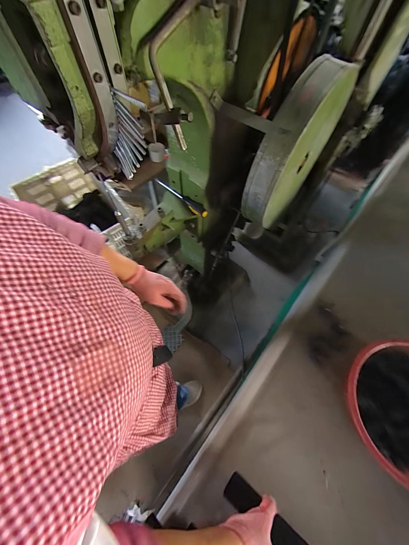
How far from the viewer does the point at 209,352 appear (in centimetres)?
131.1

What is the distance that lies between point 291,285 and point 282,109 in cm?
123.3

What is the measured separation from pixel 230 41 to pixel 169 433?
0.810m

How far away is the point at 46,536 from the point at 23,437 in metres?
0.059

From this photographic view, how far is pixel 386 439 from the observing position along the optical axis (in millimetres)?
529

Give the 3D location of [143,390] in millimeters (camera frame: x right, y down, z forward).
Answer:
(-77, 148, 274)

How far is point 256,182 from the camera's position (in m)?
0.538

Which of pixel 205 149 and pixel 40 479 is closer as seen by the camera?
pixel 40 479

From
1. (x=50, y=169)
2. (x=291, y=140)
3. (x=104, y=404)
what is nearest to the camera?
(x=104, y=404)

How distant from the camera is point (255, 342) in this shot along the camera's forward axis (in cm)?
114.9

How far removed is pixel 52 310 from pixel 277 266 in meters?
1.515

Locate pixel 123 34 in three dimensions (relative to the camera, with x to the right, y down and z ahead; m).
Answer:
(-0.102, -0.299, 0.274)

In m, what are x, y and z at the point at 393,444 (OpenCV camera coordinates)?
(0.441, 0.400, 0.511)

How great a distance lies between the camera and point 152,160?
933 millimetres

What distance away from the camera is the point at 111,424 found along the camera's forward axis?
210mm

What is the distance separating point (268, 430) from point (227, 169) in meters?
0.694

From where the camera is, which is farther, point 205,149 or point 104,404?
point 205,149

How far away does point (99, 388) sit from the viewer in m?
0.214

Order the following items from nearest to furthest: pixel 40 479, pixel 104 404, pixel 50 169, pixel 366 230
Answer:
pixel 40 479 → pixel 104 404 → pixel 366 230 → pixel 50 169

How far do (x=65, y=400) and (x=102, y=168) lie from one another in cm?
33.5

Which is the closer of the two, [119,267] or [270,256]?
[119,267]

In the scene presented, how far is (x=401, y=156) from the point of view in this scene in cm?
109.1

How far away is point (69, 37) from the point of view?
19.8cm
